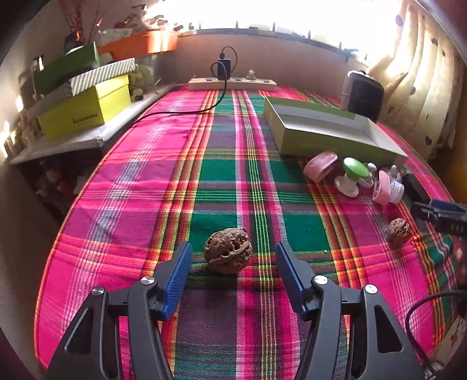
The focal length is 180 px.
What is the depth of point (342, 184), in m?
0.171
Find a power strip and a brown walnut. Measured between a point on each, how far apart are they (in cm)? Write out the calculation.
Power strip: at (232, 83), depth ≈ 43.3 cm
Brown walnut: at (228, 250), depth ≈ 10.4 cm
Gap across the image ≈ 35.7 cm
Depth gap = 43.3 − 10.4 = 32.9 cm
Straight-line distance = √(gap across the image² + depth gap²) = √(35.7² + 32.9²) = 48.5 cm
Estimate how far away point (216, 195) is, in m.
0.163
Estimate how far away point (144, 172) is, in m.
0.182
